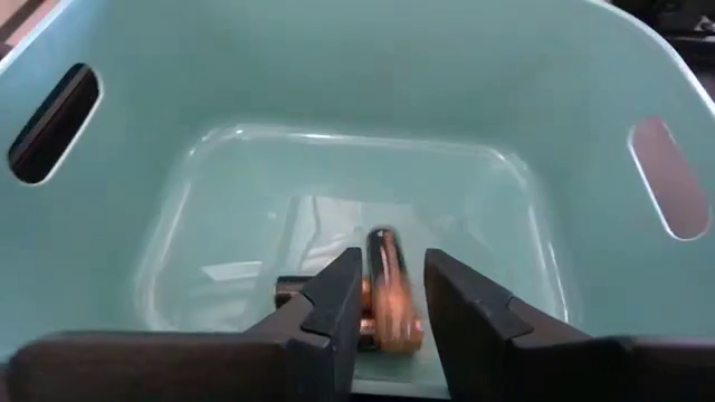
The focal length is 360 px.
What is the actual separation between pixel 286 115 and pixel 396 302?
115mm

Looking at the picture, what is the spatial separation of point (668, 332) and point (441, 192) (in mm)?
102

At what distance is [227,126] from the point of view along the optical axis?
0.185 meters

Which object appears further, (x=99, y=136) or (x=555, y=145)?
(x=555, y=145)

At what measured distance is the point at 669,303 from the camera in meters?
0.102

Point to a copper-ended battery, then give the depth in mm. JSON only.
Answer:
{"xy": [384, 293], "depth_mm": 124}

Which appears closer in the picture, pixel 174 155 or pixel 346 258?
pixel 346 258

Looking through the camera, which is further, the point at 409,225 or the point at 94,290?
the point at 409,225

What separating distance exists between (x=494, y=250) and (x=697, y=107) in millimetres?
88

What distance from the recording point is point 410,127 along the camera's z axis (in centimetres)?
19.1

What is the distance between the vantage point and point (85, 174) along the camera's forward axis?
0.121m

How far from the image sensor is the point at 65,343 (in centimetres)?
3.5

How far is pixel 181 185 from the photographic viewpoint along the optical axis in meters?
0.168

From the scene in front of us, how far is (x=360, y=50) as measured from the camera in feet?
0.534

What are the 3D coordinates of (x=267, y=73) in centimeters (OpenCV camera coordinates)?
(-4.4, -6.2, 17.2)

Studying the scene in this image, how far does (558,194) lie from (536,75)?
0.179 feet

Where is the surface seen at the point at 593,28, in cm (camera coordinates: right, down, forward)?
(9.1, -6.9, 14.0)

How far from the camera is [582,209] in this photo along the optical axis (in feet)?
0.475
